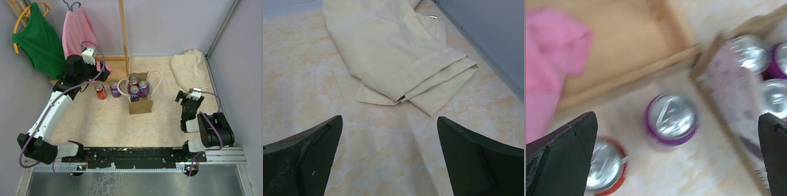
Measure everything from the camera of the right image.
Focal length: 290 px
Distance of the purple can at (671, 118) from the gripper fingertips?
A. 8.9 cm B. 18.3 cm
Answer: B
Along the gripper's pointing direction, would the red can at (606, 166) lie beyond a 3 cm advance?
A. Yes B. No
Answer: A
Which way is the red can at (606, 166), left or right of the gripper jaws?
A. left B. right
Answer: A
